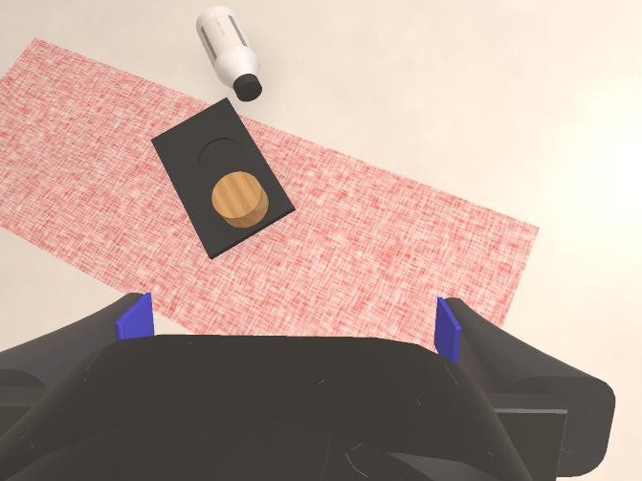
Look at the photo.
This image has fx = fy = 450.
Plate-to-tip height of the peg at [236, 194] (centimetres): 2.8 centimeters
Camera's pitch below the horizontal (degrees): 70°
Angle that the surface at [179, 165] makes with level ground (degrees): 0°
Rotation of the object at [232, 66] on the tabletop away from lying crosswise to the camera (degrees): 65°
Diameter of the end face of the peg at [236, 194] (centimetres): 5.1 centimeters
